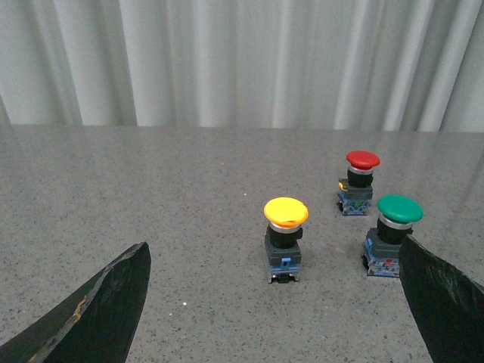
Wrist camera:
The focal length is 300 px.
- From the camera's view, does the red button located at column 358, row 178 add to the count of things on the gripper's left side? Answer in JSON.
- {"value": "no"}
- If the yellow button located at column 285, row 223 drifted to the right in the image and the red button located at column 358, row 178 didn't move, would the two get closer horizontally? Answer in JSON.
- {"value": "yes"}
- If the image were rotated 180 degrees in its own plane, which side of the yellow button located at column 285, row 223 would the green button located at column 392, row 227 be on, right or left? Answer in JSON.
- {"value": "left"}
